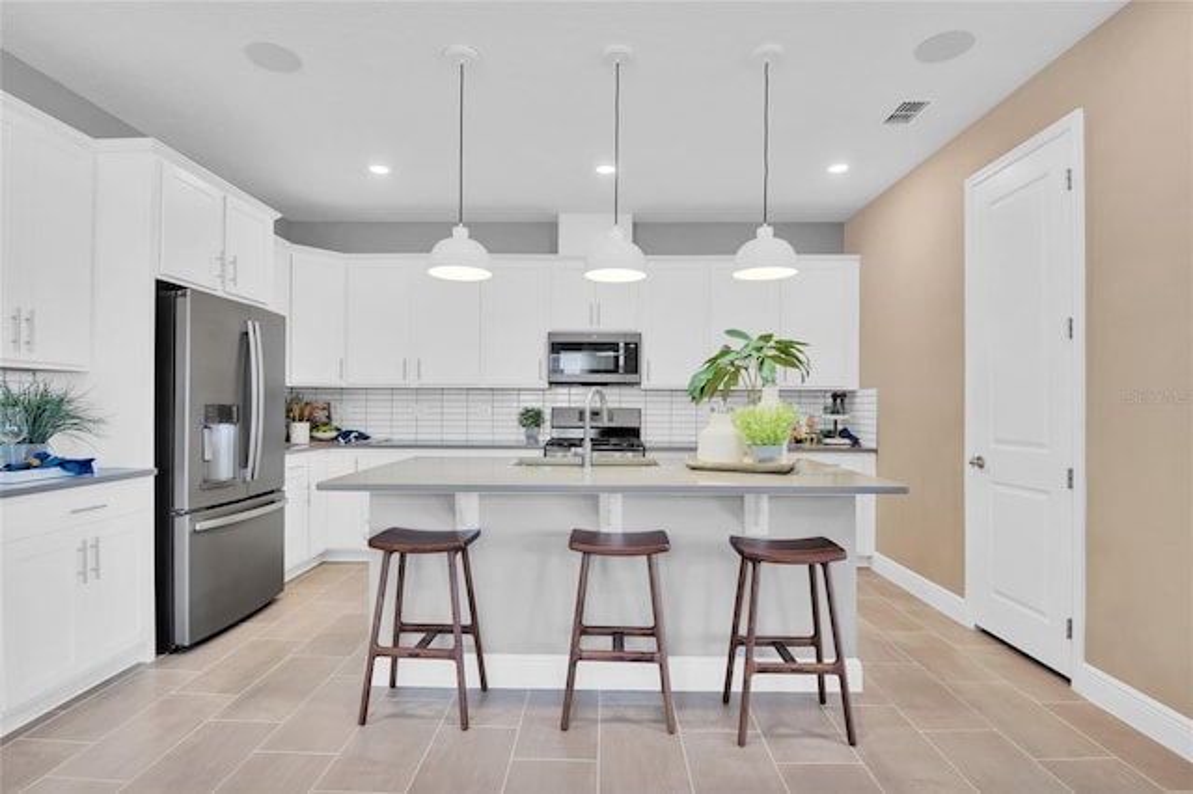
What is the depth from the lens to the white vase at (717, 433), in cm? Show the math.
Edges: (720, 410), (720, 463)
True span parallel to the image plane ~ 23.3 cm
Span in pixels = 463 - 410 = 53 px
Focal length ~ 630 px
Depth = focal length * true span / span in pixels = 630 * 23.3 / 53 = 277.0 cm
